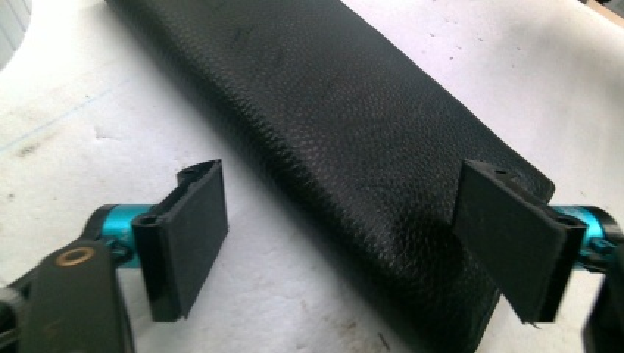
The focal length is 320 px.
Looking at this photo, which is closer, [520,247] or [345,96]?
[520,247]

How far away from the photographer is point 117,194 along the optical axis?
9.8 centimetres

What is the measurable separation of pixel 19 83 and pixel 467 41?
0.232 m

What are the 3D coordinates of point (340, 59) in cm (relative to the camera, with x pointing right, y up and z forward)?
(1.1, 4.7, 12.8)

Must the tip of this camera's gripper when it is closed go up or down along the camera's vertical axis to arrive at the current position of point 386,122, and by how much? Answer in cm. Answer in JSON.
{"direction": "up", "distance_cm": 2.7}

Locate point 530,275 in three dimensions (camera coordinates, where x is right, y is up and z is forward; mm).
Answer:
(45, -20, 65)

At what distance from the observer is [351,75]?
4.93 inches

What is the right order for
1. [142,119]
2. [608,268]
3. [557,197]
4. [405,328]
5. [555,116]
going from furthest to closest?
[555,116] > [557,197] > [142,119] > [405,328] > [608,268]

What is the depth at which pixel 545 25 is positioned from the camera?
259 mm

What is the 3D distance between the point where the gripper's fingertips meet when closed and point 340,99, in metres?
0.036

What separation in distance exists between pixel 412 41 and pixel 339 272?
0.488 feet

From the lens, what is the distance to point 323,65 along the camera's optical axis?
4.87 inches

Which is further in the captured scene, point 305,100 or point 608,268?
point 305,100

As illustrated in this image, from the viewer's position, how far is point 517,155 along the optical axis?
118 millimetres

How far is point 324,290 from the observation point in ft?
0.331

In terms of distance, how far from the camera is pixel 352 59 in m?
0.131

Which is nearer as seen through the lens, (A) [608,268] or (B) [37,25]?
(A) [608,268]

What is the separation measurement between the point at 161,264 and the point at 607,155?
0.788 ft

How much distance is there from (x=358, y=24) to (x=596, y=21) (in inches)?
11.71

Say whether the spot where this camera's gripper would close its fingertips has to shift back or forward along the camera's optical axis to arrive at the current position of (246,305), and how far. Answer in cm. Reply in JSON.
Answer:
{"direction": "back", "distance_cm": 2.1}

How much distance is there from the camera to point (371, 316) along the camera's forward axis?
0.100m

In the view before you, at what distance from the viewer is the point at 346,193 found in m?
0.097

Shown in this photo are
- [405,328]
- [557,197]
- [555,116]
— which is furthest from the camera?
[555,116]

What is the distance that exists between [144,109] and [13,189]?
45mm

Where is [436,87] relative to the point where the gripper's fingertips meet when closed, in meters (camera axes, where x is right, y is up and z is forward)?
(0.043, 0.045, 0.020)

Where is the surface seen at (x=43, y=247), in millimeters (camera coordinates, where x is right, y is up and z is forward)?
(-73, -19, 86)

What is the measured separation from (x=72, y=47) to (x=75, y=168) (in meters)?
0.055
